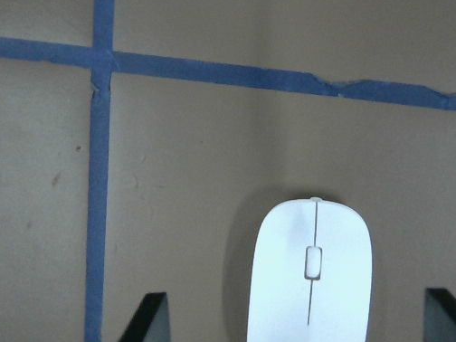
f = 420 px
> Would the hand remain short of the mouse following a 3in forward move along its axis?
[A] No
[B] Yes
A
